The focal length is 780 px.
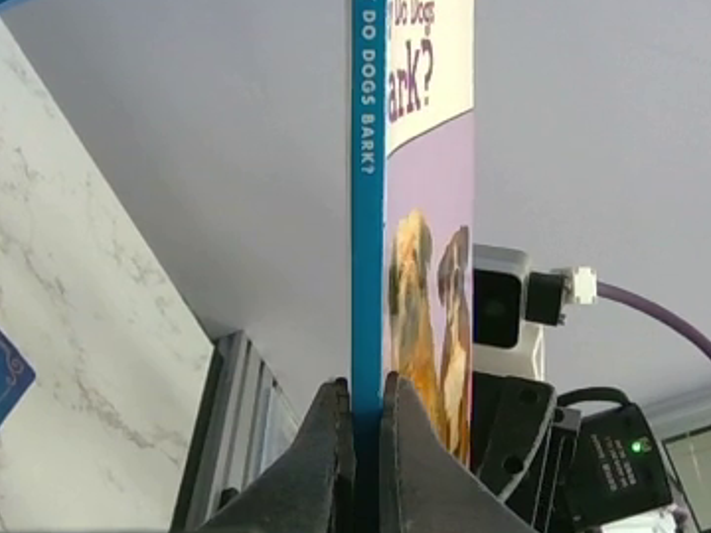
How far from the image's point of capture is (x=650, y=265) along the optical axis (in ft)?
2.547

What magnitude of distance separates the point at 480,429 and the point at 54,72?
1.631 ft

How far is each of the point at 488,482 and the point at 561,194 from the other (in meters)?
0.490

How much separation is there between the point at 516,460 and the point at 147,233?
52.5cm

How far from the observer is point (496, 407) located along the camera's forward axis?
31.7cm

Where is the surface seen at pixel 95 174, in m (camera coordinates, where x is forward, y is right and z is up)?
(0.633, -0.209, 0.074)

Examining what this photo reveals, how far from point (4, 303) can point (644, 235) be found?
1.897 feet

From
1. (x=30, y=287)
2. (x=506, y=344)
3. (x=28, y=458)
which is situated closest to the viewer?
(x=506, y=344)

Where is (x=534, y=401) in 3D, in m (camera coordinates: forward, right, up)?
(0.318, 0.075, -0.056)

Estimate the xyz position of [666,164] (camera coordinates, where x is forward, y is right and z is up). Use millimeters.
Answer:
(718, 292, 95)

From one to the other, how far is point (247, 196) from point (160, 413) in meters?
0.228

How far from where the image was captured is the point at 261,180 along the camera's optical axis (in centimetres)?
71.9

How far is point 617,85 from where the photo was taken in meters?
0.679

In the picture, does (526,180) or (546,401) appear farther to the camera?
(526,180)

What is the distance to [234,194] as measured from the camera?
2.381 ft

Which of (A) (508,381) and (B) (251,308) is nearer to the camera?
(A) (508,381)

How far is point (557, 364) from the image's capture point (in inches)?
32.94

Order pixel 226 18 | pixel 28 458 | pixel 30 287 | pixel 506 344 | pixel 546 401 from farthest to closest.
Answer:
pixel 226 18
pixel 30 287
pixel 28 458
pixel 506 344
pixel 546 401

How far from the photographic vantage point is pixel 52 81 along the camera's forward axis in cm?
64.2

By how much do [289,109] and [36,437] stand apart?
0.357 metres

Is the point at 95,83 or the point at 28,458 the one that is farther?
the point at 95,83

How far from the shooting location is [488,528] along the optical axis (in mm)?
77

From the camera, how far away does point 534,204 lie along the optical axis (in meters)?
0.737
